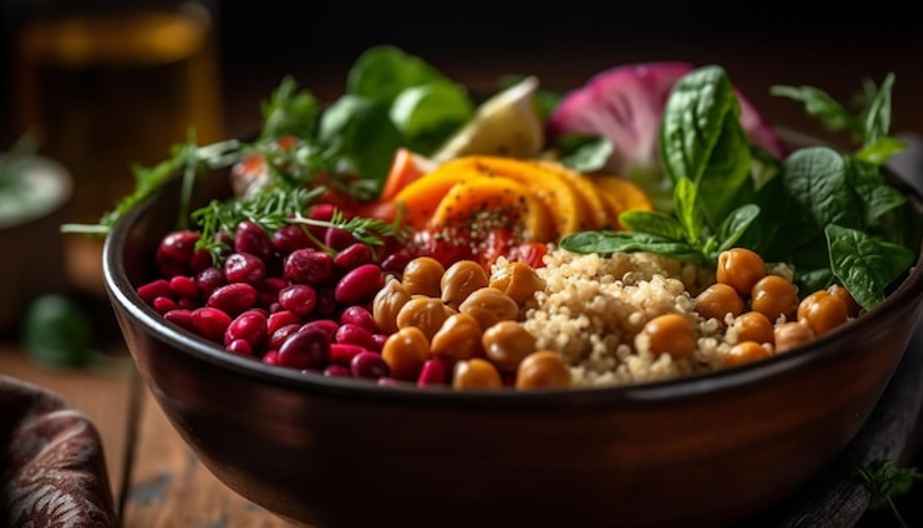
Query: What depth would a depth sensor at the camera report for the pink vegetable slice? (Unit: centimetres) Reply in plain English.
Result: It's 63.2 centimeters away.
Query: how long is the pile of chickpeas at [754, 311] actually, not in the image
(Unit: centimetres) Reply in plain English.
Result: 5.2 centimeters, roughly.
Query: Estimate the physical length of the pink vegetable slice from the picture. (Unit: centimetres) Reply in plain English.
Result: That's around 6.6 centimeters.
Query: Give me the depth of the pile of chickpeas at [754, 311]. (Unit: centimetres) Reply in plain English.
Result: I'd say 51.1 centimeters.
